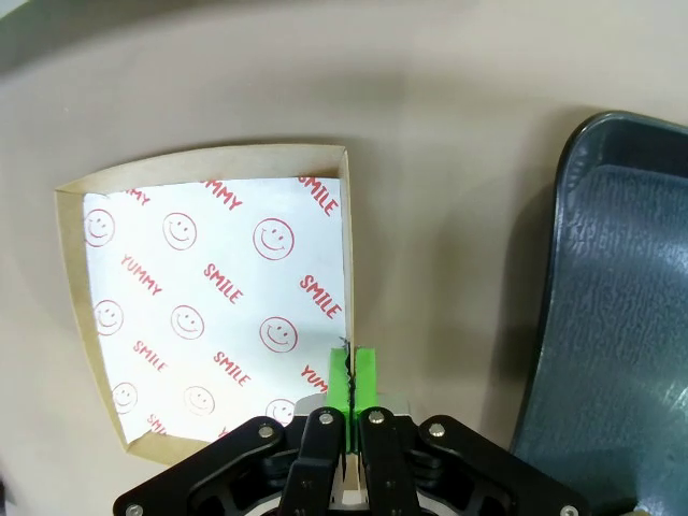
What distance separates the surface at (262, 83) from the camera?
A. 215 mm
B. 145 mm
B. 145 mm
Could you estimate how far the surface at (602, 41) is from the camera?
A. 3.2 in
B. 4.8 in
B. 4.8 in
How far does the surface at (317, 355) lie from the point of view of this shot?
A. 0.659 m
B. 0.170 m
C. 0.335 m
B. 0.170 m
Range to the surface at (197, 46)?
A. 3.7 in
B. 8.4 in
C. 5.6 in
C. 5.6 in
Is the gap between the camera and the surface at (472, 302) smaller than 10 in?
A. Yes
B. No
A. Yes
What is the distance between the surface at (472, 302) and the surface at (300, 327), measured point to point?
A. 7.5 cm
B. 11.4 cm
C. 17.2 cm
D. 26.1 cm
A. 7.5 cm
